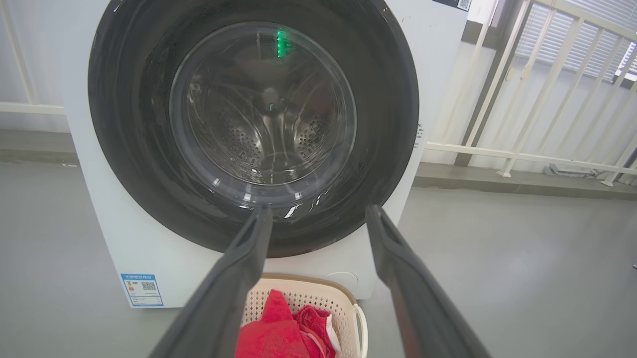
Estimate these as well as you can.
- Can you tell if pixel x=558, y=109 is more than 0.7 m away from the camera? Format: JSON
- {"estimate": true}
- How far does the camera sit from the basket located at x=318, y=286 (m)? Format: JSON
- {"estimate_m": 0.518}
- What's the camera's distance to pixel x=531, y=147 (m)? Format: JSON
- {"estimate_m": 1.427}
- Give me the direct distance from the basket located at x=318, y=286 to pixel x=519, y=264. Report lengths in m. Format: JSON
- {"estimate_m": 0.818}
